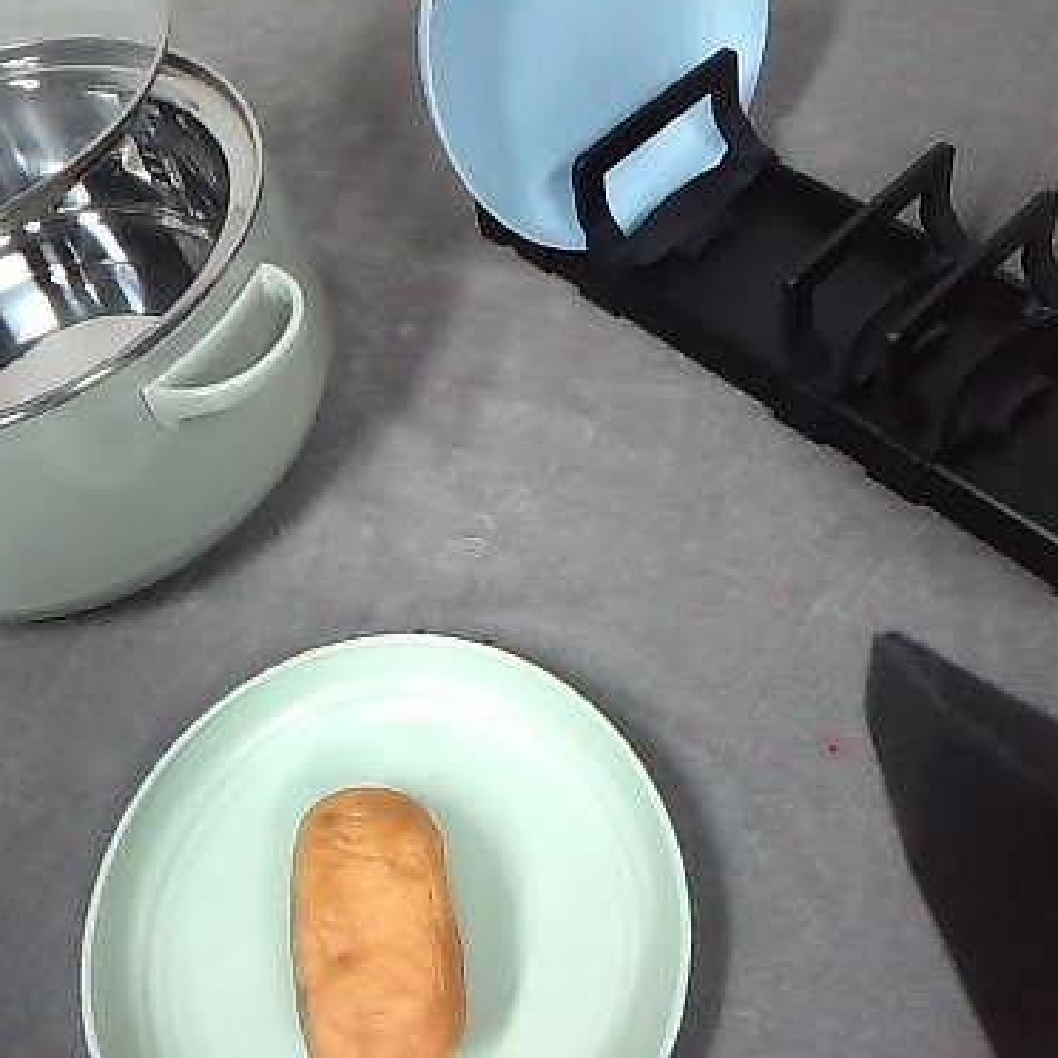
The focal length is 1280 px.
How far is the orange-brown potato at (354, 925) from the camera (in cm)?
39.4
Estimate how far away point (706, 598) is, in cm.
50.4
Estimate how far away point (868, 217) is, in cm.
52.1
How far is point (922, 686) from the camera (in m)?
0.109
